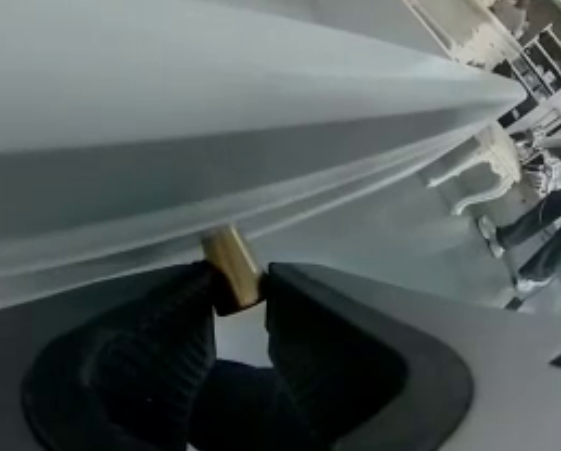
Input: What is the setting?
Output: Indoors, in a room with white furniture
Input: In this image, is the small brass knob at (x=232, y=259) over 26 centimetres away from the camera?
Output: No.
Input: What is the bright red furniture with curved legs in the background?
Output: The furniture with curved legs is white, not red.
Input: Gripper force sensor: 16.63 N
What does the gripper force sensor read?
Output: The gripper force sensor reads 16.63 N.
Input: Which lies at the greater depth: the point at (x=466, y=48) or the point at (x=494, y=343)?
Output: The point at (x=466, y=48).
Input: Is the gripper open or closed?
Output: Closed on a gold-coloured object
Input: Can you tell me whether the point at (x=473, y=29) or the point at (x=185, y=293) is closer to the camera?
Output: The point at (x=185, y=293).
